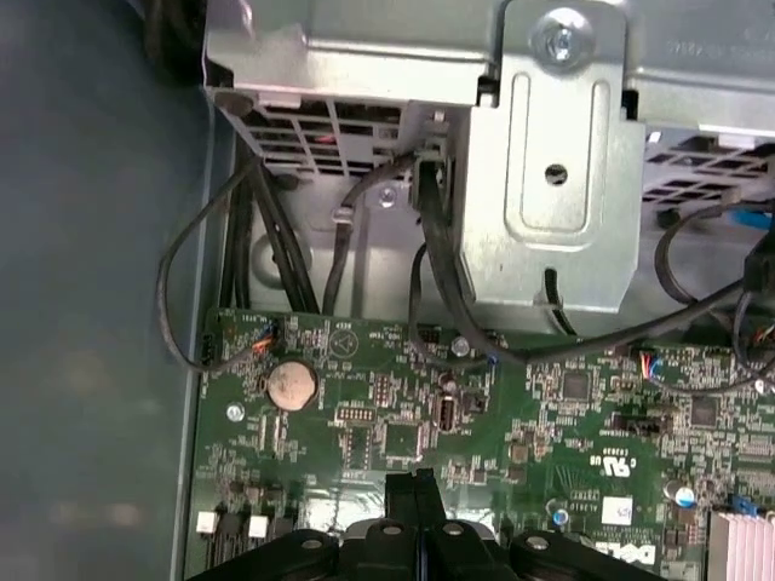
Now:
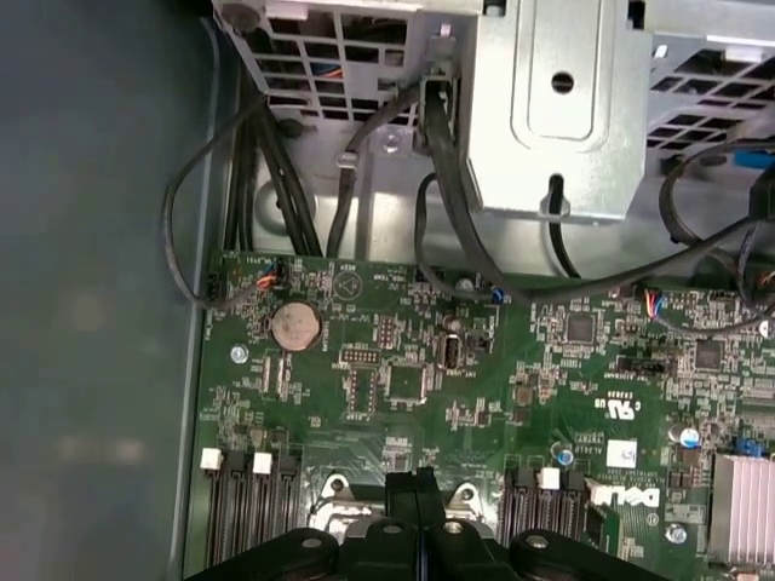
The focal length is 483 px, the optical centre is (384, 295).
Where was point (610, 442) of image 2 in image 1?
[606, 499]
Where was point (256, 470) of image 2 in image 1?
[251, 533]
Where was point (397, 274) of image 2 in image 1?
[393, 332]
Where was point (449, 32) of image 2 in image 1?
[443, 117]
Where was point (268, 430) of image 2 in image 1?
[264, 488]
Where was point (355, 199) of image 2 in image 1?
[351, 252]
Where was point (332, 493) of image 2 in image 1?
hidden
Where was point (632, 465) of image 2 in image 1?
[628, 522]
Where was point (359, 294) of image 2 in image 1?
[354, 352]
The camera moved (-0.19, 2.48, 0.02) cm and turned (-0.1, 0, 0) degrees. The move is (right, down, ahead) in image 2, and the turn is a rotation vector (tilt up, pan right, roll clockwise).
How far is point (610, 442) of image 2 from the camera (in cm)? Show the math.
Match in image 1: (606, 499)
Lens distortion: small
Corrected for the turn = (606, 499) rotated by (0.1, 0, 0) degrees = (606, 498)
Shift in y = 498 - 442 = 56 px
Pixels from centre = 498 - 295 = 203 px
Depth = (focal length * move down - pixels from centre * move ahead) / shift = (483 * 2.48 - 203 * 0.02) / 56 = (1197.84 - 4.06) / 56 = 1193.78 / 56 = 21.3 cm
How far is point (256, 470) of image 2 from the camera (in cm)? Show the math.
Match in image 1: (251, 533)
Lens distortion: small
Corrected for the turn = (251, 533) rotated by (0.1, 0, 0) degrees = (251, 532)
Shift in y = 532 - 470 = 62 px
Pixels from centre = 532 - 295 = 237 px
Depth = (focal length * move down - pixels from centre * move ahead) / shift = (483 * 2.48 - 237 * 0.02) / 62 = (1197.84 - 4.74) / 62 = 1193.1 / 62 = 19.2 cm
